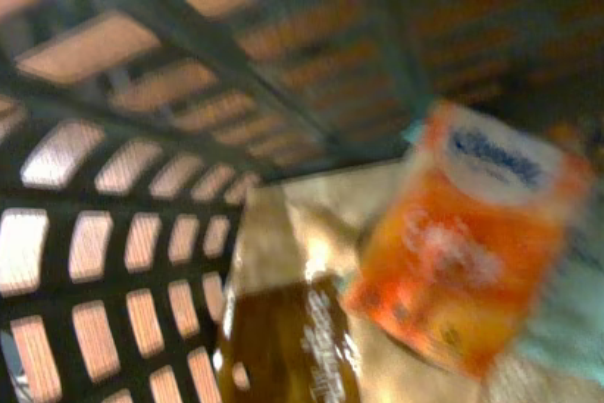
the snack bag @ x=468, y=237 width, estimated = 5.0 cm.
